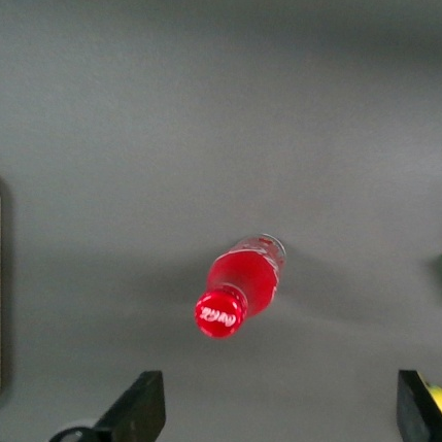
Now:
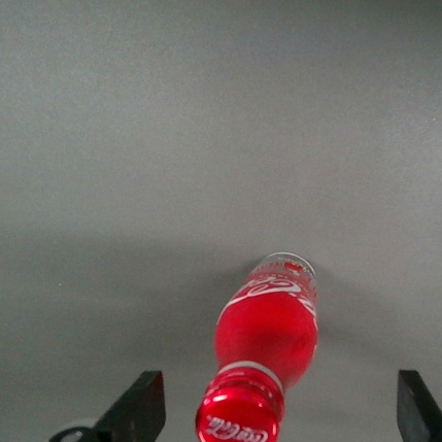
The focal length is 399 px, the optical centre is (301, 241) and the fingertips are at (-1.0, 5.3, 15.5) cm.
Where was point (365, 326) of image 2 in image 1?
[323, 290]
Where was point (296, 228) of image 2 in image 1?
[269, 214]
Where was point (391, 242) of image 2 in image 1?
[341, 225]
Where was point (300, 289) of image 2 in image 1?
[267, 252]
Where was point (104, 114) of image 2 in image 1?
[123, 130]
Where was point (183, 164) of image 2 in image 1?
[184, 167]
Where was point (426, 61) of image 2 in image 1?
[364, 88]
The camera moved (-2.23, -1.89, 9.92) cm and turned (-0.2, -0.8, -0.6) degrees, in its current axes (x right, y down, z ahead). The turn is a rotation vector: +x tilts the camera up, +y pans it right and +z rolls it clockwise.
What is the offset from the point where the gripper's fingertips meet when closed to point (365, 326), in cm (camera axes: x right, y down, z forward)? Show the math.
Same point in image 1: (323, 290)
Lens distortion: small
Corrected for the turn = (323, 290) rotated by (0.2, 0.8, 0.6) degrees = (328, 289)
Shift in x = 328 - 365 = -37 px
Pixels from centre = 328 - 301 = 27 px
Depth = (focal length * move right - pixels from centre * move ahead) / shift = (399 * (-2.23) - 27 * 9.92) / (-37) = (-889.77 - 267.84) / (-37) = -1157.61 / (-37) = 31.3 cm
Right of the camera = (x - centre x) * depth / focal length = (365 - 301) * 31.3 / 399 = 5.0 cm
Down from the camera = (y - centre y) * depth / focal length = (326 - 241) * 31.3 / 399 = 6.7 cm
Offset = (right, down, depth) - fingertips = (5.0, 6.7, 31.3) - (-1.0, 5.3, 15.5) = (6.0, 1.4, 15.8) cm
Between the fingers? no
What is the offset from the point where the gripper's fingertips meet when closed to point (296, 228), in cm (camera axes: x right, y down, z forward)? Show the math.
Same point in image 1: (269, 214)
Lens distortion: small
Corrected for the turn = (269, 214) rotated by (0.2, 0.8, 0.6) degrees = (275, 212)
Shift in x = 275 - 296 = -21 px
Pixels from centre = 275 - 301 = -26 px
Depth = (focal length * move right - pixels from centre * move ahead) / shift = (399 * (-2.23) - (-26) * 9.92) / (-21) = (-889.77 - (-257.92)) / (-21) = -631.85 / (-21) = 30.1 cm
Right of the camera = (x - centre x) * depth / focal length = (296 - 301) * 30.1 / 399 = -0.4 cm
Down from the camera = (y - centre y) * depth / focal length = (228 - 241) * 30.1 / 399 = -1.0 cm
Offset = (right, down, depth) - fingertips = (-0.4, -1.0, 30.1) - (-1.0, 5.3, 15.5) = (0.6, -6.3, 14.6) cm
Between the fingers? no
